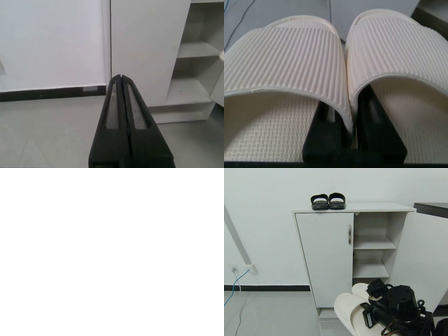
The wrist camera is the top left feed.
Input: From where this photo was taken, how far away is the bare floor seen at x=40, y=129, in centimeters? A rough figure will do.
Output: ~65 cm
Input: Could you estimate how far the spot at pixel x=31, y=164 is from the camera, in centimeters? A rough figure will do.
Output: ~54 cm
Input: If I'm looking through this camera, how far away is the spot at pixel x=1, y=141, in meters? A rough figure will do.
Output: ~0.61 m
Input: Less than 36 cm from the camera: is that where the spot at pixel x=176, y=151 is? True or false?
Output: False
